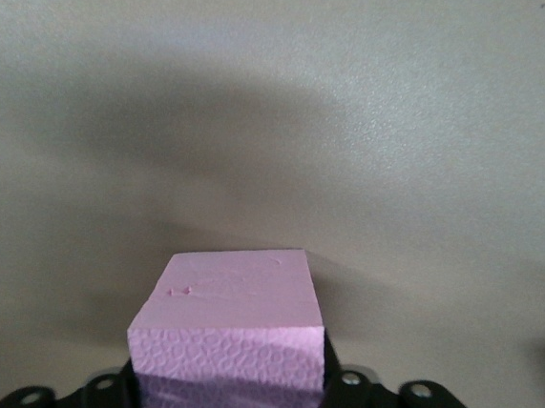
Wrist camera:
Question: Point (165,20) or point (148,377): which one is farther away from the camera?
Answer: point (165,20)

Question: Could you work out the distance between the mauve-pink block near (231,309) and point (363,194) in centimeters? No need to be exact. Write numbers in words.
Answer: eight centimetres

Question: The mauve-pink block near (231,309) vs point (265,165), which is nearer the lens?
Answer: the mauve-pink block near (231,309)

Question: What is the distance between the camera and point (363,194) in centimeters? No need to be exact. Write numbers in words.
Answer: sixteen centimetres

